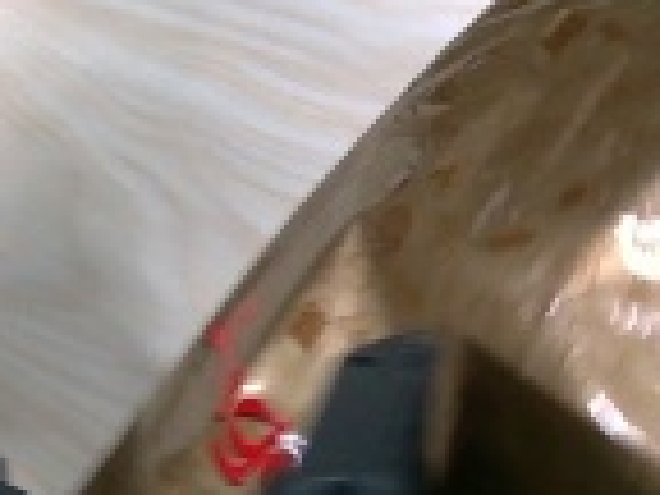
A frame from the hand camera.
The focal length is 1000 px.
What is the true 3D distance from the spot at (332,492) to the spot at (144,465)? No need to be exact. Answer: 0.06 metres
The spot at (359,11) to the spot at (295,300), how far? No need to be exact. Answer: 0.08 metres
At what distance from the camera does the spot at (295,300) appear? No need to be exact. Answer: 0.12 metres
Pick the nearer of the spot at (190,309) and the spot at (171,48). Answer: the spot at (190,309)
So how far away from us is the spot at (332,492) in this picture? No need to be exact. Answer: 0.07 metres
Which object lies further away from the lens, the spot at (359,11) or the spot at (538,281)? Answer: the spot at (359,11)
